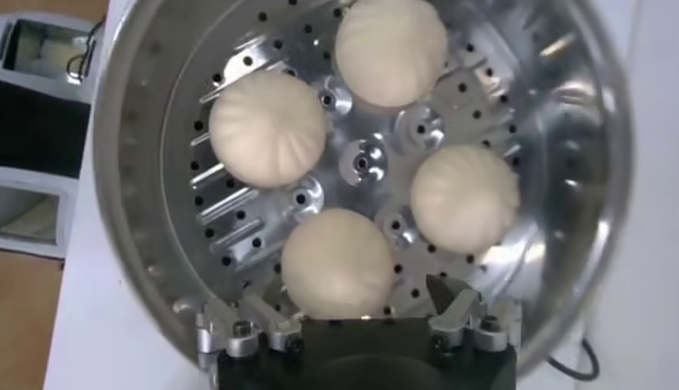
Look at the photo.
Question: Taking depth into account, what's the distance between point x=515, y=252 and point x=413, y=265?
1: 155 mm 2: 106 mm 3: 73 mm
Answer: 3

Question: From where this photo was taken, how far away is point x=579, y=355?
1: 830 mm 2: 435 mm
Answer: 2

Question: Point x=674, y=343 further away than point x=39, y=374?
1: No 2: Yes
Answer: 1

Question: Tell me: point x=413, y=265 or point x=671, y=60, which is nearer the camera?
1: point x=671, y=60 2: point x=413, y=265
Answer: 2

